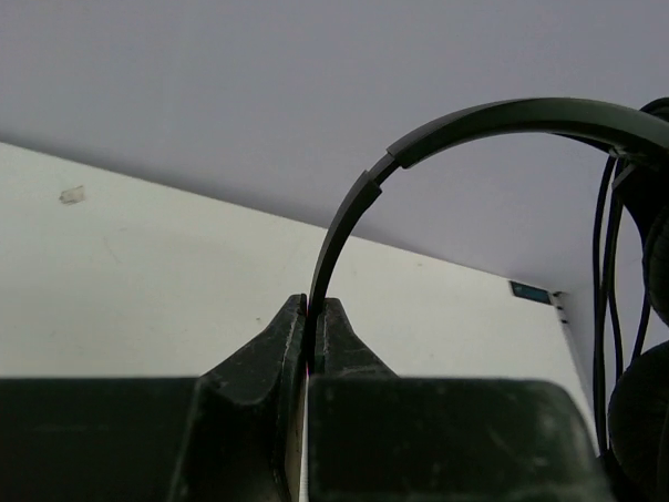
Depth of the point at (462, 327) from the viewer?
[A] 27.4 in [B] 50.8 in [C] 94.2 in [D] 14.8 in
A
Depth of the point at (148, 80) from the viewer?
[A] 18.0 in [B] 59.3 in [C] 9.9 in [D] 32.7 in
A
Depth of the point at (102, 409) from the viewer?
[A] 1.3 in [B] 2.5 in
A
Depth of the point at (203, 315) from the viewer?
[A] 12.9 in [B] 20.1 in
B
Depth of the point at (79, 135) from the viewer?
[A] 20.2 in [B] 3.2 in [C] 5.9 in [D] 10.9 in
A
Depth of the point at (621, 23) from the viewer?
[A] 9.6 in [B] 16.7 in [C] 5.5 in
B
